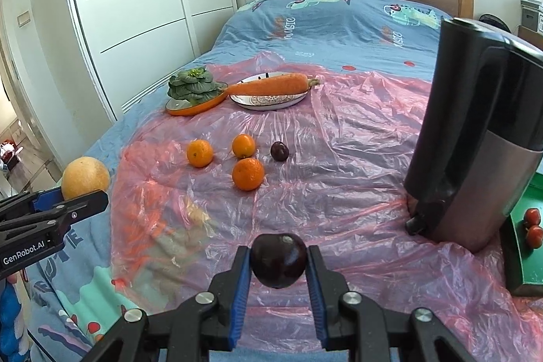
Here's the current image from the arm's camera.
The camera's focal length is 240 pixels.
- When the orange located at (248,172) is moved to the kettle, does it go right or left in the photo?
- right
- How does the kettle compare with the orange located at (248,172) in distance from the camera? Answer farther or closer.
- closer
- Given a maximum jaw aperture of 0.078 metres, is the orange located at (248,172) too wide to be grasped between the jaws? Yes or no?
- no
